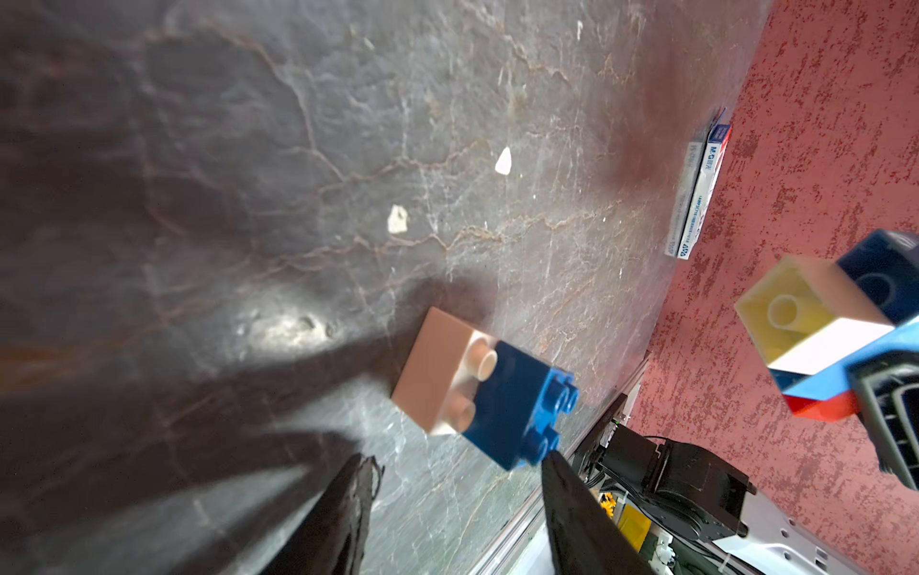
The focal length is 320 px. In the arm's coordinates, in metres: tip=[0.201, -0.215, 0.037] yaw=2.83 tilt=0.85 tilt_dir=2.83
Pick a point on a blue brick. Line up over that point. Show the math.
Blue brick: pixel (517, 403)
Where the gripper would land: (398, 418)
Offset right in the picture ≈ 0.019 m
Offset up in the picture ≈ 0.015 m
Picture right, in the arm's axes = (cos(yaw), sin(yaw)) = (cos(2.83), sin(2.83)) = (-0.952, 0.307)
Picture up, in the arm's axes = (-sin(yaw), cos(yaw)) = (-0.307, -0.952)
Move = offset right · picture right + offset up · picture up = 0.019 · (-0.952, 0.307) + 0.015 · (-0.307, -0.952) = (-0.023, -0.008) m
New position = tip + move = (0.201, -0.215) + (-0.023, -0.008) = (0.178, -0.223) m
Distance to move = √((-0.023)² + (-0.008)²) = 0.024 m
Lined up already (within 0.02 m)? 0.024 ≥ 0.02, so no
